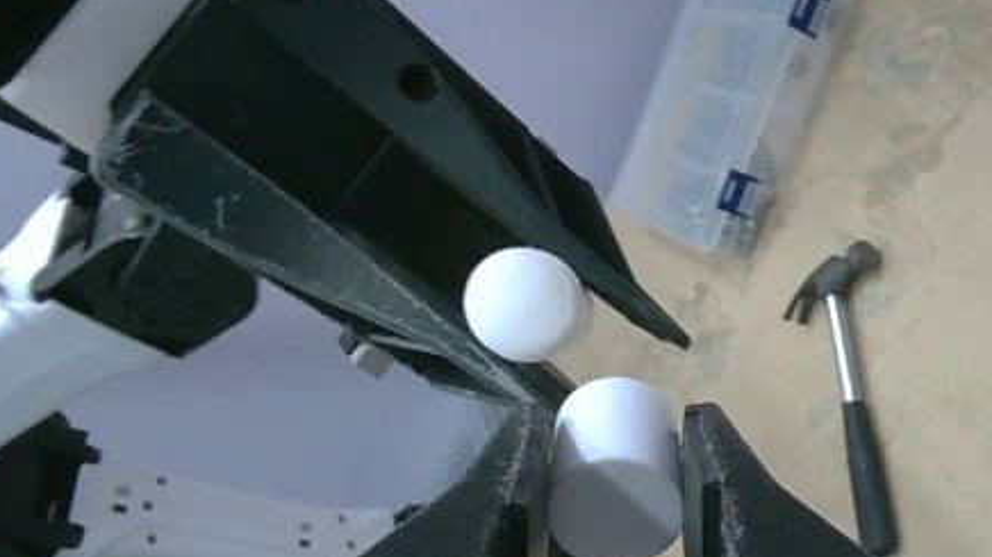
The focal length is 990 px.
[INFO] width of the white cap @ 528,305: 1.8 centimetres
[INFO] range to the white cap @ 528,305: 15.9 centimetres
